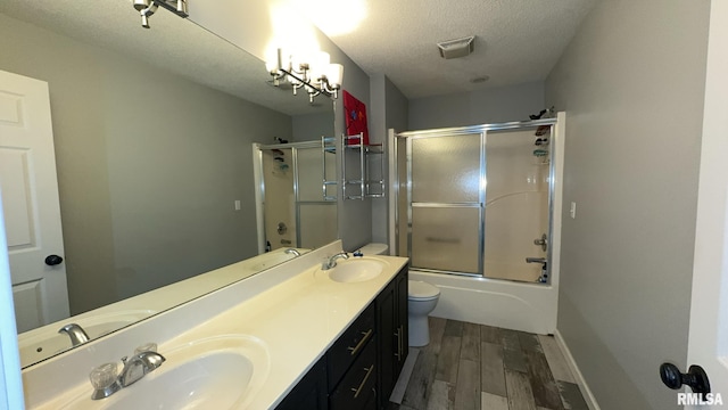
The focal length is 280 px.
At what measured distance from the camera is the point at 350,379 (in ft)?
3.76

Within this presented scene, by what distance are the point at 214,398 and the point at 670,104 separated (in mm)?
1849

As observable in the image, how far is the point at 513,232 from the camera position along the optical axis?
337 centimetres

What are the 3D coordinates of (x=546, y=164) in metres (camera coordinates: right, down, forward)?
(1.97, -0.44, 3.01)

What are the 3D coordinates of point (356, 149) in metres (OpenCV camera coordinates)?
(-0.07, -0.50, 2.51)

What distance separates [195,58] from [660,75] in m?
1.87

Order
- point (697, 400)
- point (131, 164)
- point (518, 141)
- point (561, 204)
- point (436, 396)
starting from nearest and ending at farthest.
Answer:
point (697, 400) → point (131, 164) → point (436, 396) → point (561, 204) → point (518, 141)

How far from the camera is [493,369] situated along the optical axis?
2014 mm

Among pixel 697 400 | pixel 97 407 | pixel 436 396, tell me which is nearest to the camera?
pixel 697 400

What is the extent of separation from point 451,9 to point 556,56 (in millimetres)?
1307

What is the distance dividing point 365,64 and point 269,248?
190 centimetres

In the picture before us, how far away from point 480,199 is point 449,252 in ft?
2.53

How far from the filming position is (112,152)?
901 millimetres

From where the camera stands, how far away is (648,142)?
1142 millimetres

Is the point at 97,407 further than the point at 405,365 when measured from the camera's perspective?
No

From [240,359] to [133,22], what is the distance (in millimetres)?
1202

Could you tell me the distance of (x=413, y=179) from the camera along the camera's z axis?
3.18m

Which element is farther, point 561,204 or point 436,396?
point 561,204

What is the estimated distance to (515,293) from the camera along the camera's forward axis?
254 centimetres

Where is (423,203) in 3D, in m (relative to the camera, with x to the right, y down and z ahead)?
(0.67, -0.02, 3.13)

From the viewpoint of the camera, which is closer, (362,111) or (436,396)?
(436,396)

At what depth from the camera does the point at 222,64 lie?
4.26 ft

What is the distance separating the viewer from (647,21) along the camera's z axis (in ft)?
3.82
